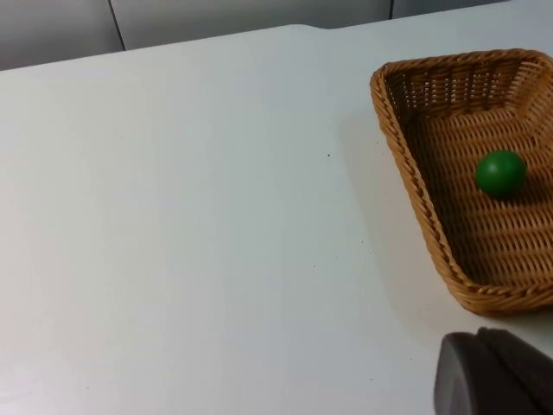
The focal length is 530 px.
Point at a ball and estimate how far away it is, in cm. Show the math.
Location: (501, 173)
Opposite edges: (500, 150), (500, 197)
Span in pixels = 197 − 150 = 47 px
True span ≈ 4.3 cm
Distance = focal length × true span / span in pixels = 530 × 4.3 / 47 = 48.5 cm
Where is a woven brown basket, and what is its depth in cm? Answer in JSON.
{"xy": [407, 163], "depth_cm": 47.5}
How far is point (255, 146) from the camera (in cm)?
59.0
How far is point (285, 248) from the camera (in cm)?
49.3
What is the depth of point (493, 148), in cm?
55.8
